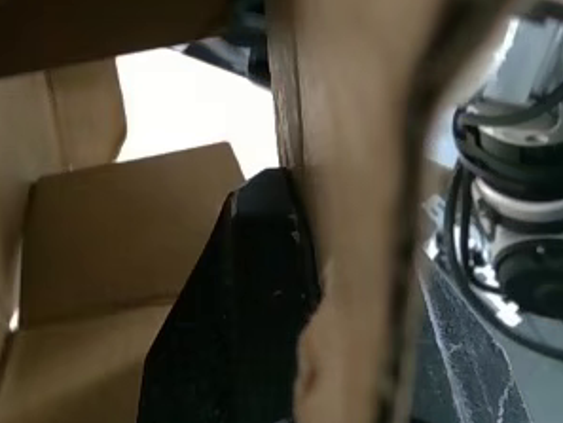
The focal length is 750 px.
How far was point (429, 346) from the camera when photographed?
68mm

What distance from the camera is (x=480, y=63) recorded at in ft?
0.143

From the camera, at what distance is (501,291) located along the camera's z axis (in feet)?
1.251

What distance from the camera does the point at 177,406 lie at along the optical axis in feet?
0.209

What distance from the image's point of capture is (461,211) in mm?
373

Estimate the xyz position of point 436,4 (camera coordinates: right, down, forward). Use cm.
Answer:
(0.8, -1.1, 4.1)

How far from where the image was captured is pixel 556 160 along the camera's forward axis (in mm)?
314

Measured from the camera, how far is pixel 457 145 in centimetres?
32.9

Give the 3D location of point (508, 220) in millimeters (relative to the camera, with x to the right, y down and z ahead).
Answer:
(102, 3, 349)

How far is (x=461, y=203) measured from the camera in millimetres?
369

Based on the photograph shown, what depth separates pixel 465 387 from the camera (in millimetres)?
67

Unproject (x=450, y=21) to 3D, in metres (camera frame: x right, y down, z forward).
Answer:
(0.009, -0.010, 0.041)
